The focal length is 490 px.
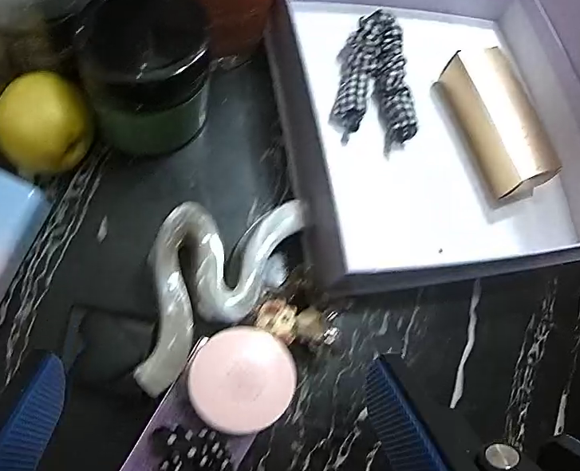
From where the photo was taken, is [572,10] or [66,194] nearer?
[66,194]

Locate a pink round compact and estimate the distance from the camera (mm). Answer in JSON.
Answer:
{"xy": [239, 380], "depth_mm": 218}

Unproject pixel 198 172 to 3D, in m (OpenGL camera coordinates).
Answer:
(-0.054, 0.037, -0.283)

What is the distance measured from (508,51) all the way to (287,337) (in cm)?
31.6

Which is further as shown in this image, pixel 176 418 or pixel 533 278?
pixel 533 278

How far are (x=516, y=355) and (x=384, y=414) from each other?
0.758ft

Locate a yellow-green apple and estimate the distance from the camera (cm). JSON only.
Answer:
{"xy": [40, 122], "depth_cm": 22.0}

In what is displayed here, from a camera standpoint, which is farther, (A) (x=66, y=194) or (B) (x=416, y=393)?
(A) (x=66, y=194)

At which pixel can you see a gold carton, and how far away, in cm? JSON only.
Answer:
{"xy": [501, 126], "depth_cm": 29.7}

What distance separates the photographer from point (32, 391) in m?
0.087

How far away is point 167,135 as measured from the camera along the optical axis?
0.259 m

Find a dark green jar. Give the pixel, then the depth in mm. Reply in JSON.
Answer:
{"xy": [150, 77], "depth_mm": 210}

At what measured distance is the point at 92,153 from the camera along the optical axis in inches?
10.72

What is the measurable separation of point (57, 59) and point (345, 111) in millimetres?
173

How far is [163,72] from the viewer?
212mm

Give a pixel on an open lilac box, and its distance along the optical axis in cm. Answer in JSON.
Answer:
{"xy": [452, 263], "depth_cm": 23.9}

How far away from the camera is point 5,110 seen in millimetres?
218

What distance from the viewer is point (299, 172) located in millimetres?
285

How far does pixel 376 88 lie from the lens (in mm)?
324

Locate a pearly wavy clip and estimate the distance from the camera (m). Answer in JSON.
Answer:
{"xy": [168, 276], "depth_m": 0.225}

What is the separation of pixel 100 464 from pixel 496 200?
297 mm

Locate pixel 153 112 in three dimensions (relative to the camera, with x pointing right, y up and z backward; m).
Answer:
(-0.068, 0.062, -0.234)

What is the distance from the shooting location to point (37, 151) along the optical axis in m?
0.225
